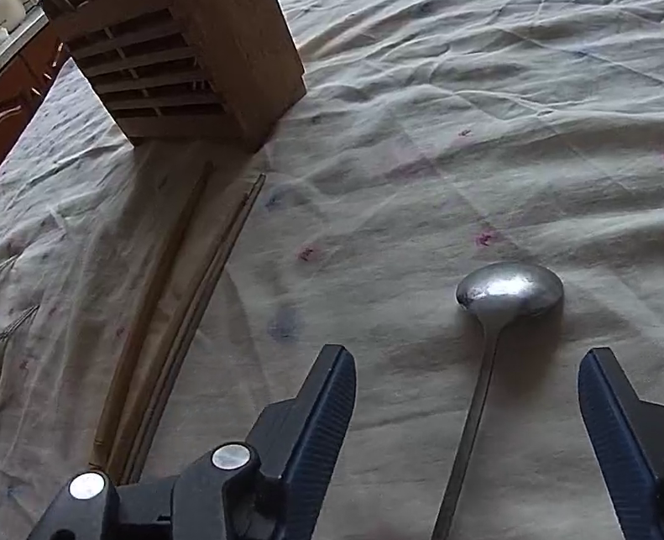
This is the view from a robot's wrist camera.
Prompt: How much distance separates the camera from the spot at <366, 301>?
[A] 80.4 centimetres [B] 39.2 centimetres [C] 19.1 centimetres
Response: C

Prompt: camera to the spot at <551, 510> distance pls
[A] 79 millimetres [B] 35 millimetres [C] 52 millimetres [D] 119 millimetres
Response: D

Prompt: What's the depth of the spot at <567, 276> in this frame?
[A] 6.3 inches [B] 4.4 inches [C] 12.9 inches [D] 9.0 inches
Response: A

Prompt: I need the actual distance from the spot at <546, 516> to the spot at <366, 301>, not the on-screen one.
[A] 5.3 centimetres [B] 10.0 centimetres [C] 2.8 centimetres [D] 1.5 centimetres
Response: B

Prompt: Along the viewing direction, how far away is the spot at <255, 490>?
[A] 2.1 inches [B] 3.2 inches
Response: B

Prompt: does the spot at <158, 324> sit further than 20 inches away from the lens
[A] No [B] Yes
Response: A

